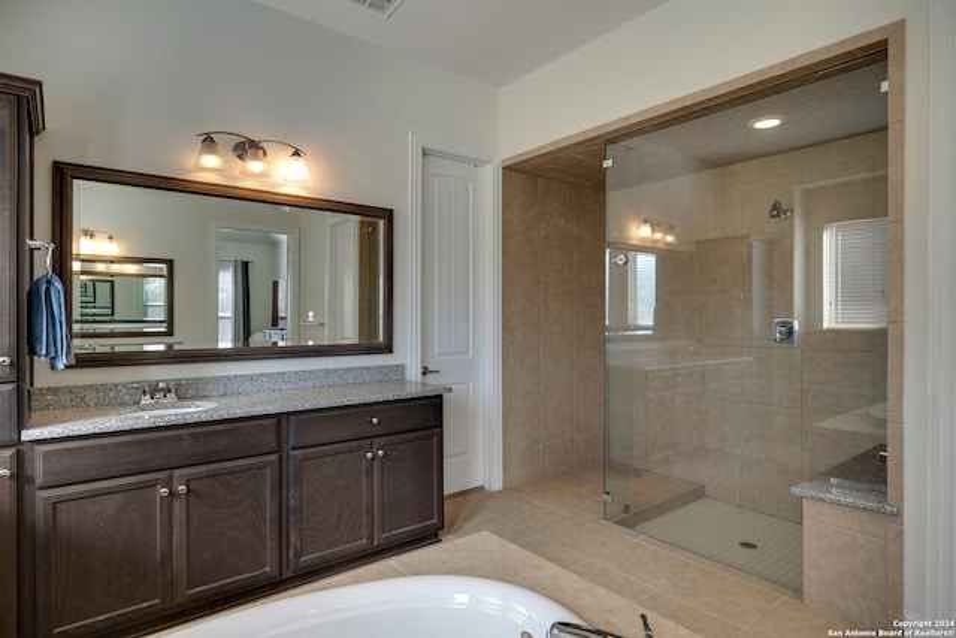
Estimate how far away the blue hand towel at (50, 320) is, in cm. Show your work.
Edges: (41, 274), (54, 370)
Actual size ≈ 34.8 cm
Size in the image = √((54 - 41)² + (370 - 274)²) = 97 px
Focal length ≈ 530 px
Distance = focal length · actual size / size in the image = 530 · 34.8 / 97 = 190.1 cm
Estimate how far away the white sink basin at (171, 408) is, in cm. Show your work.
Edges: (135, 412), (216, 406)
Actual size ≈ 34.5 cm
Size in the image = √((216 - 135)² + (412 - 406)²) = 81 px
Distance = focal length · actual size / size in the image = 530 · 34.5 / 81 = 225.7 cm
